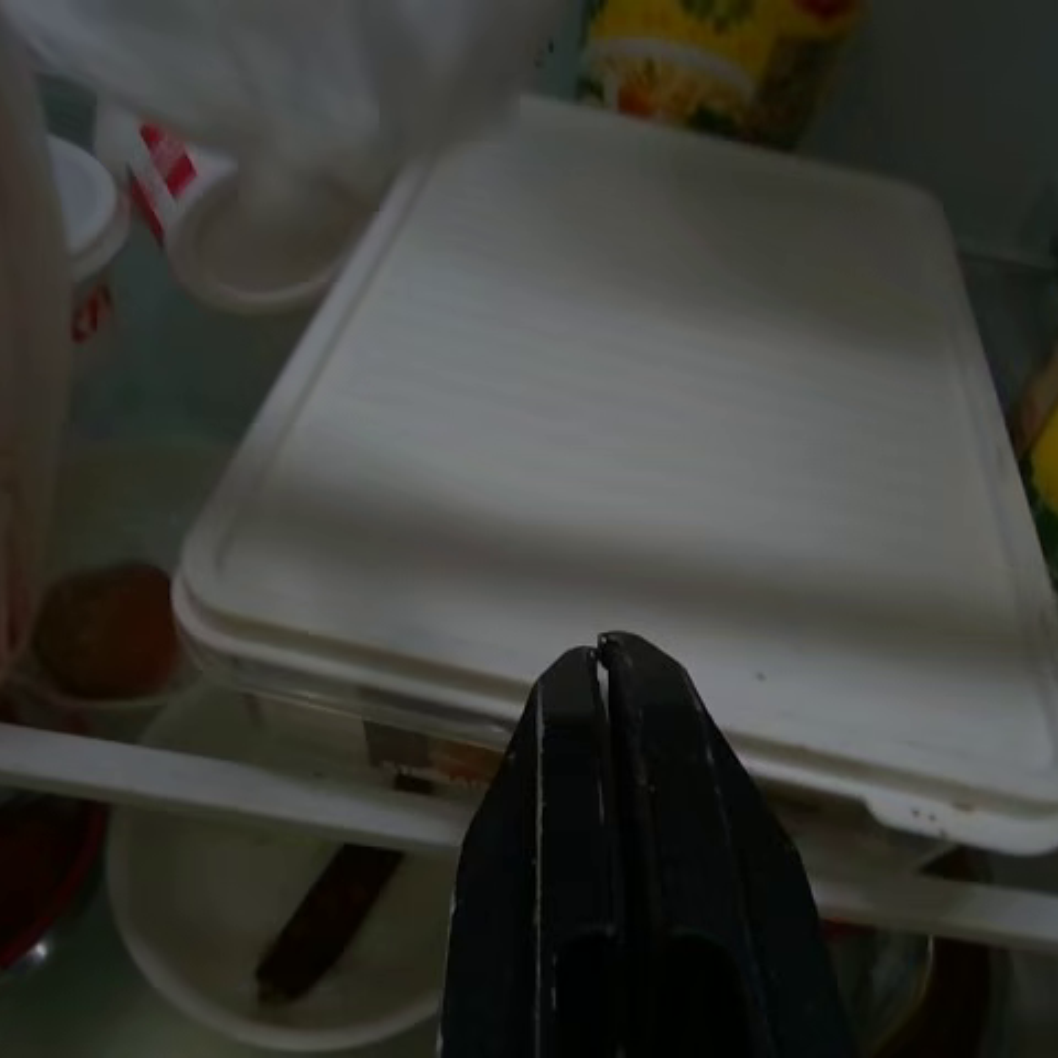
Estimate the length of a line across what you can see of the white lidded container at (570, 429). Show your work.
True size ≈ 18.3 cm
Opposite edges: (290, 362), (1036, 542)
Apparent size = √((1036 - 290)² + (542 - 362)²) = 767 px
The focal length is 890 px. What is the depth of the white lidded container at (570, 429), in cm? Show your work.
Depth = focal length × true size / apparent size = 890 × 18.3 / 767 = 21.2 cm
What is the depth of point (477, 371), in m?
0.223
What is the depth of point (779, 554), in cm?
19.8
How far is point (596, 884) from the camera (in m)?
0.067
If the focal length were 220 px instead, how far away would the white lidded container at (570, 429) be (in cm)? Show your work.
Depth = focal length × true size / apparent size = 220 × 18.3 / 767 = 5.2 cm
